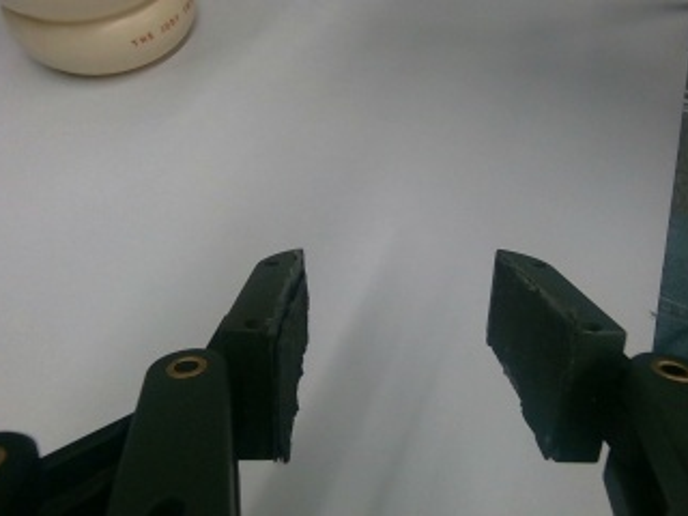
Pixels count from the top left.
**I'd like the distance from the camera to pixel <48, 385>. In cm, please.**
18.1

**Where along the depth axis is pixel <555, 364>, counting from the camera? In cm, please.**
7.5

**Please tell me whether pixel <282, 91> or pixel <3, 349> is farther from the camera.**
pixel <282, 91>

